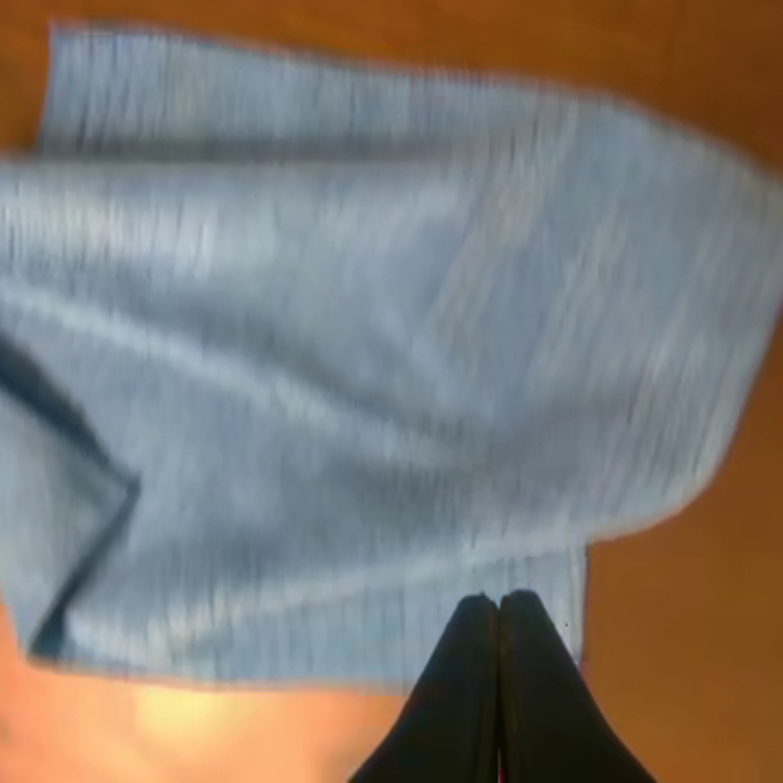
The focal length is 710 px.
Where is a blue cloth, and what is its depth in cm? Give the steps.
Pixel: (349, 307)
Edge pixels: (290, 679), (371, 71)
Apparent size = sqrt((371 - 290)^2 + (679 - 71)^2) = 613 px
Actual size: about 24.3 cm
Depth = focal length * actual size / apparent size = 710 * 24.3 / 613 = 28.1 cm
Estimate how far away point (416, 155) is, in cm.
27.5
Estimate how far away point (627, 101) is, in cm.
27.6
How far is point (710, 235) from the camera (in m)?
0.274
